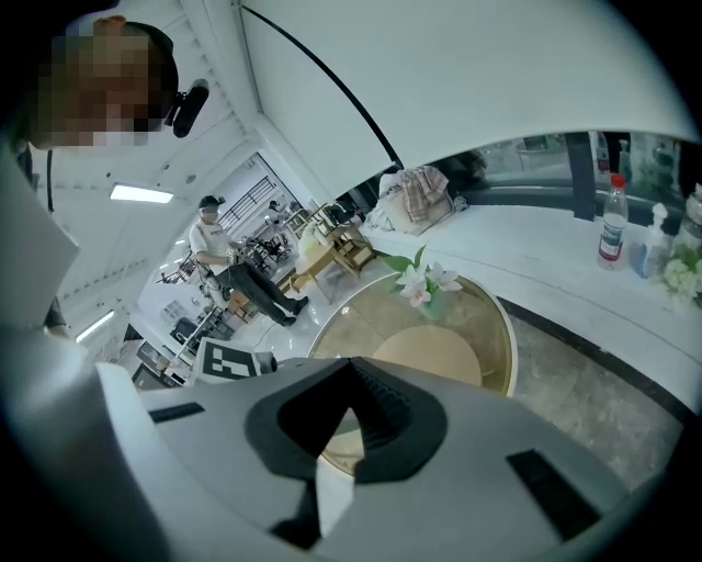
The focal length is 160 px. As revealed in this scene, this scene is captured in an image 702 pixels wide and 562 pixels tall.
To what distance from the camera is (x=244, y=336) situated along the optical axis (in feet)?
9.748

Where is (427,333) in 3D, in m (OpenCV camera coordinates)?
(0.319, 0.236, 0.640)

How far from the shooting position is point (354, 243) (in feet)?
8.028

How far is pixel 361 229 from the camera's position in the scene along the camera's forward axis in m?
1.782

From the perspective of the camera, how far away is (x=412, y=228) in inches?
32.97

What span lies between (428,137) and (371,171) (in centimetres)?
62.6

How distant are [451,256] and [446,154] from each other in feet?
1.560

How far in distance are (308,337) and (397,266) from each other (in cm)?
149.8

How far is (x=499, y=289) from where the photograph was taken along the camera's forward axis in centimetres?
56.2

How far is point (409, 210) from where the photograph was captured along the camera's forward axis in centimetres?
76.2

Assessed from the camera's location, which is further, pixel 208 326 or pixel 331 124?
pixel 208 326

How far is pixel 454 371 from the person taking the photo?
462 millimetres

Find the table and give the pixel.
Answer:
(487,319)

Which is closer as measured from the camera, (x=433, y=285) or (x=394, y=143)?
(x=433, y=285)

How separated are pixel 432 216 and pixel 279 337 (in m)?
2.163

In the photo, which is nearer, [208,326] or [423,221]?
[423,221]

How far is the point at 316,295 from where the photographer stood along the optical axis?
218.2 centimetres

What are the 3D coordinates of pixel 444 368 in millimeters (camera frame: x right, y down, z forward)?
(329, 321, 493)
